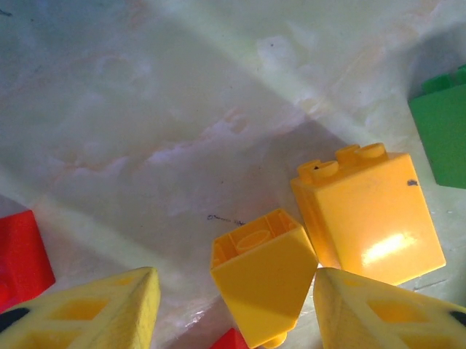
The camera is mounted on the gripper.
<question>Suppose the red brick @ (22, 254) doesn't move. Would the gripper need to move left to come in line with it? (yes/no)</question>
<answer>yes</answer>
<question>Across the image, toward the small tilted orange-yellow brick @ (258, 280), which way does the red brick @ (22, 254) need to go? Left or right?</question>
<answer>right</answer>
